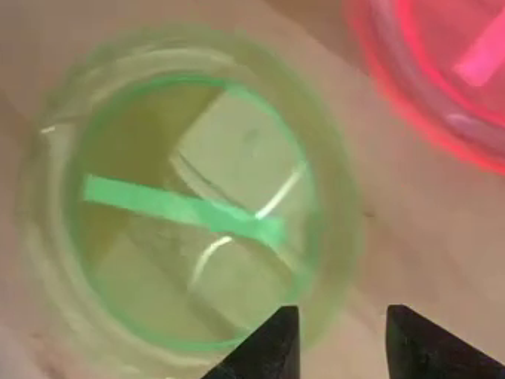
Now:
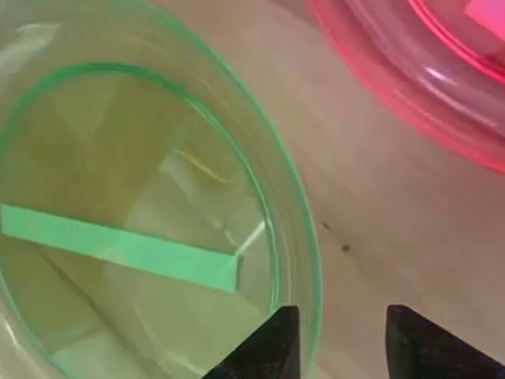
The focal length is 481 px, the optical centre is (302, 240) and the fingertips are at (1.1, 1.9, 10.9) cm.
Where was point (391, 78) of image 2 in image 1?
[410, 104]
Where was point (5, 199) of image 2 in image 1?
[93, 171]
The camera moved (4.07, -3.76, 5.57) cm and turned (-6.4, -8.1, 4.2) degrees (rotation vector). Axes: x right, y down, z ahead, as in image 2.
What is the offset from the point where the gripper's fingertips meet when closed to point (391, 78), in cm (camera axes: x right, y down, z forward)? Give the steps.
In image 1: (410, 104)
Lens distortion: small
With the camera's turn undone = (410, 104) rotated by (6.4, 8.1, -4.2) degrees = (477, 25)
Shift in x = 477 − 391 = 86 px
Pixels from centre = 477 − 302 = 175 px
Depth = (focal length × move right − pixels from centre × move ahead) / shift = (481 × 4.07 − 175 × 5.57) / 86 = (1957.67 − 974.75) / 86 = 982.92 / 86 = 11.4 cm
Right of the camera = (x − centre x) × depth / focal length = (391 − 302) × 11.4 / 481 = 2.1 cm
Down from the camera = (y − centre y) × depth / focal length = (78 − 240) × 11.4 / 481 = -3.8 cm
Offset = (right, down, depth) − fingertips = (2.1, -3.8, 11.4) − (1.1, 1.9, 10.9) = (1.0, -5.7, 0.5) cm
Would the fingertips close on that exact spot? no
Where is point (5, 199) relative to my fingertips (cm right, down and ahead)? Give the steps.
In image 1: (93, 171)
Lens distortion: small
With the camera's turn undone = (93, 171) rotated by (6.4, 8.1, -4.2) degrees = (160, 133)
Shift in x = 160 − 5 = 155 px
Pixels from centre = 160 − 302 = -142 px
Depth = (focal length × move right − pixels from centre × move ahead) / shift = (481 × 4.07 − (-142) × 5.57) / 155 = (1957.67 − (-790.94)) / 155 = 2748.61 / 155 = 17.7 cm
Right of the camera ≈ -11.1 cm
Down from the camera ≈ -1.5 cm
Offset = (right, down, depth) − fingertips = (-11.1, -1.5, 17.7) − (1.1, 1.9, 10.9) = (-12.2, -3.4, 6.8) cm
Would the fingertips close on that exact spot? no
